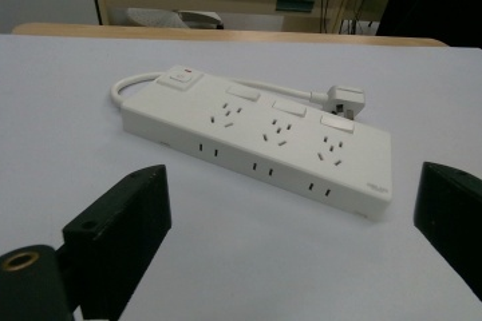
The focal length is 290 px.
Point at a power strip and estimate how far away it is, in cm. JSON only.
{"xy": [301, 149], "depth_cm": 22.3}
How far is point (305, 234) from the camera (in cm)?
19.7
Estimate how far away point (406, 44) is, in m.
0.585
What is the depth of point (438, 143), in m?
0.308
